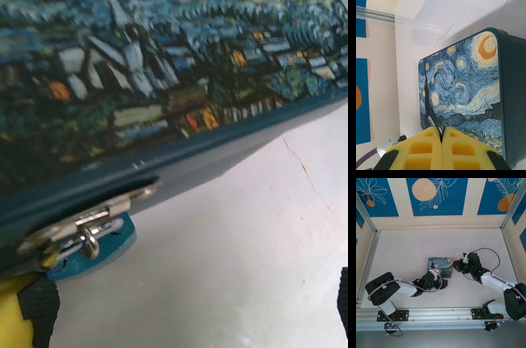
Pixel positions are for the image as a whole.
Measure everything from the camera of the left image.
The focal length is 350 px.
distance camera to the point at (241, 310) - 13.2 cm
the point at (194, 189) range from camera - 14.2 cm
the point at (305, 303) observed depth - 14.5 cm
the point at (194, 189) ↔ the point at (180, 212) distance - 1.2 cm
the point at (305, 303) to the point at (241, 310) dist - 3.3 cm
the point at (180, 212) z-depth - 13.5 cm
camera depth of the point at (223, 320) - 12.7 cm
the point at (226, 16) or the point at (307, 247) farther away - the point at (307, 247)
